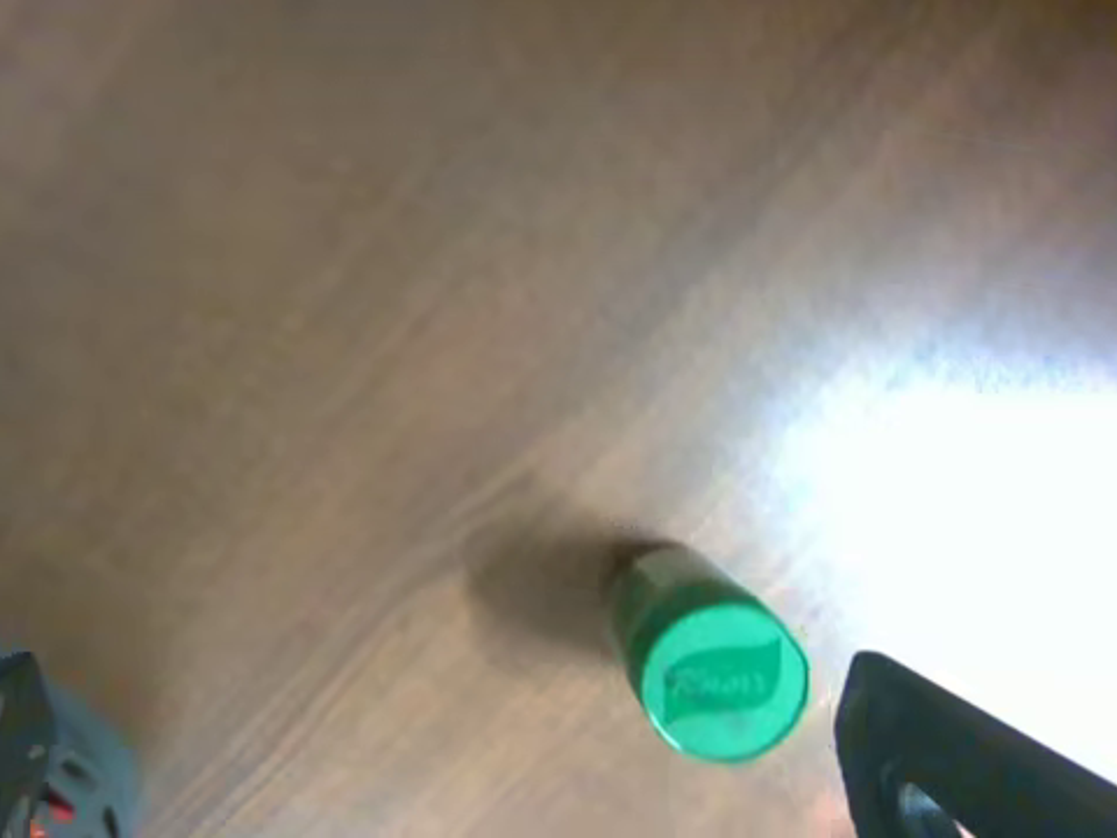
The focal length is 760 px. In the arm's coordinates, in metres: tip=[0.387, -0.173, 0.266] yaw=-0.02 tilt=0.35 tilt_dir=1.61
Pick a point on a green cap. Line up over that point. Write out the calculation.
Green cap: at (715, 678)
Spot straight below the gripper: (466, 443)
Gap right in the image ≈ 0.098 m
Gap up in the image ≈ -0.081 m
Image right, in the arm's axes = (cos(yaw), sin(yaw)) = (cos(-0.02), sin(-0.02)) = (1.000, -0.020)
Image up, in the arm's axes = (-sin(yaw), cos(yaw)) = (0.020, 1.000)
Move = gap right × image right + gap up × image up = 0.098 × (1.000, -0.020) + (-0.081) × (0.020, 1.000) = (0.096, -0.083) m
New position = tip + move = (0.387, -0.173) + (0.096, -0.083) = (0.483, -0.256) m
Distance to move = √(0.096² + (-0.083)²) = 0.127 m
Lined up to begin with (within 0.02 m)? 0.127 ≥ 0.02, so no
